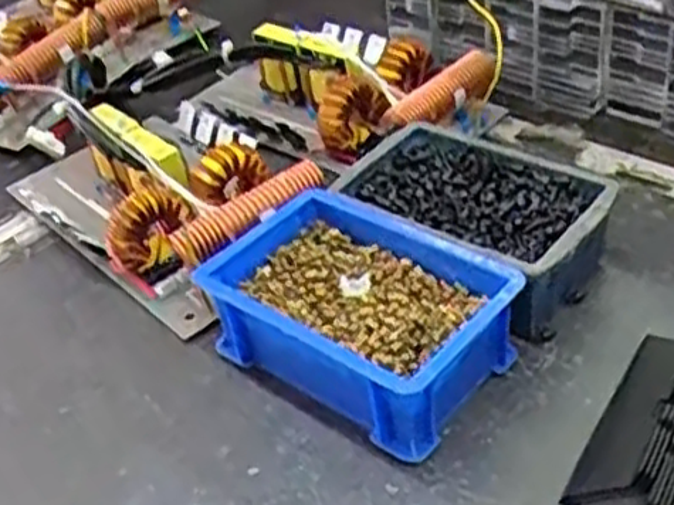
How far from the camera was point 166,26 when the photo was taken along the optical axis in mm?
860

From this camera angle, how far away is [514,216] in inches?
20.68

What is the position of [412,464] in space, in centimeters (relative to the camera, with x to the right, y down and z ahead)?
(3.5, 10.0, 43.9)

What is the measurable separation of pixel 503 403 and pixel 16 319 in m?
0.281

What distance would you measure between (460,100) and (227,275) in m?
0.239

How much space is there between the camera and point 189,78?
780 mm

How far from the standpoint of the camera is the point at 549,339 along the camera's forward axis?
0.497 metres

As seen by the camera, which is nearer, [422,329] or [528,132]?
[422,329]

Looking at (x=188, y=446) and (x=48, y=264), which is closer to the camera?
(x=188, y=446)

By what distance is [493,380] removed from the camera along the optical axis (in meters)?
0.476

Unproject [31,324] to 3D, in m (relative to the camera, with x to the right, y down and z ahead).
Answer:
(-0.173, 0.041, 0.536)

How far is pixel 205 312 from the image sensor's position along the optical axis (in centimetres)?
53.0

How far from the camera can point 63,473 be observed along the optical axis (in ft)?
1.491

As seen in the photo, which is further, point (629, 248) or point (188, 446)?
point (629, 248)

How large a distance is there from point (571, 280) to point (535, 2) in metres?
0.246

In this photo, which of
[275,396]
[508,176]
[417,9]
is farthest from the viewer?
[417,9]

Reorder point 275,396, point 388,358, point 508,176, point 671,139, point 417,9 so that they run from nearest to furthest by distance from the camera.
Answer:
point 388,358 < point 275,396 < point 508,176 < point 671,139 < point 417,9

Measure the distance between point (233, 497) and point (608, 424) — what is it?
18.1 centimetres

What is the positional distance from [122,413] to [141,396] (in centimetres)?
1.4

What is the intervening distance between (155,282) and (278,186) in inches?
3.65

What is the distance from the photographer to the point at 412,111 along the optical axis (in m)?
0.617

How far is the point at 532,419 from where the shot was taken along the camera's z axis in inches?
18.06

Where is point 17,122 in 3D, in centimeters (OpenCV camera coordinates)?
(-24.9, -10.1, 73.7)
